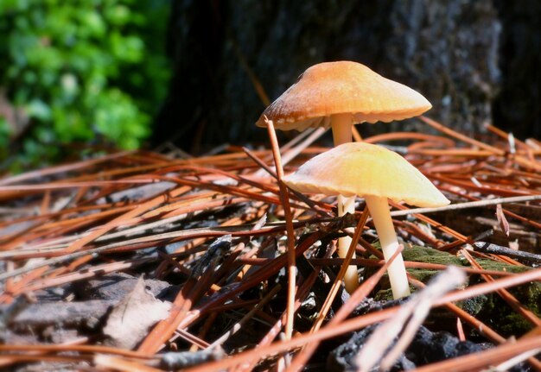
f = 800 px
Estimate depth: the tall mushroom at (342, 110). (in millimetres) Around 184mm.
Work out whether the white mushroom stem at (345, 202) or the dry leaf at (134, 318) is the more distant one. The farther one is the white mushroom stem.
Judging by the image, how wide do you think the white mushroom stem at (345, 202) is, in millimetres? Roughly 4mm.
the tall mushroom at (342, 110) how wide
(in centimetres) That'd be about 3.8cm.
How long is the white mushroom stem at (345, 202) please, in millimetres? It comes to about 46mm.
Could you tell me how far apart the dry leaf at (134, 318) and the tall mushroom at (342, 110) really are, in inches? ~2.6in
